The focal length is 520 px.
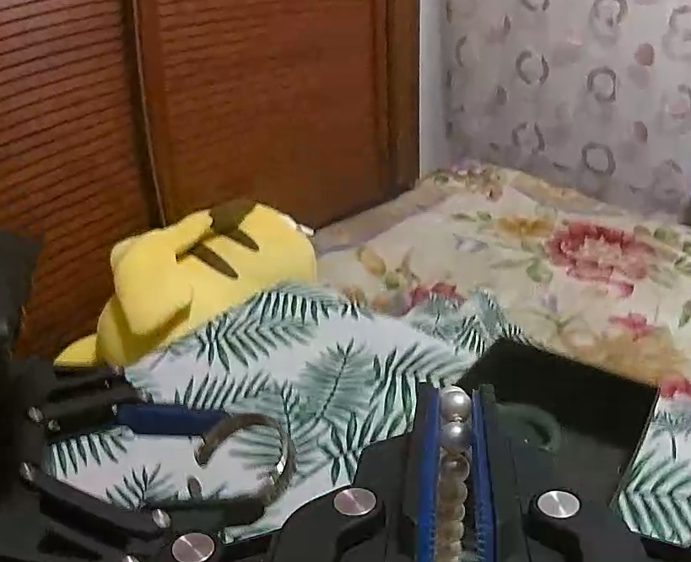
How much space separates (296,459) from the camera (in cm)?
36.9

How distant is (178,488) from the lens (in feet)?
1.158

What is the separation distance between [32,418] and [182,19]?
896 millimetres

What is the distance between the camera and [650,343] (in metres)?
0.819

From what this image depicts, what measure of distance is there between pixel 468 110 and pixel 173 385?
2134 millimetres

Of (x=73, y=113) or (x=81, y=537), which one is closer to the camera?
(x=81, y=537)

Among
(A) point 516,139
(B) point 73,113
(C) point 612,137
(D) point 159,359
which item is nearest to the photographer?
(D) point 159,359

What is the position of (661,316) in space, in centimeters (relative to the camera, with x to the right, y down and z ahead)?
(62.1, 7.5, 89.5)

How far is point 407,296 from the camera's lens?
1.025m

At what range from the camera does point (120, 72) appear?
2.843 feet

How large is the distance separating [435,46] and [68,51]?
1.854m

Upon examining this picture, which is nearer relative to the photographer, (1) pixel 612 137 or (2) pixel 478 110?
(1) pixel 612 137

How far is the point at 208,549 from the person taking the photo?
7.0 cm

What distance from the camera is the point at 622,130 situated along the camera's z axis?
1.819 m

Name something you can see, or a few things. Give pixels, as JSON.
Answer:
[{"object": "slatted wooden wardrobe", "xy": [35, 0]}, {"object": "pearl necklace", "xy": [449, 515]}]

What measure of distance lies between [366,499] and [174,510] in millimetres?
147

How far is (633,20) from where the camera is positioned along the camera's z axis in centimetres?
159.4

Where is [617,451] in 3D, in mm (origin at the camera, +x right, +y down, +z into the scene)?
(190, 125, 322)
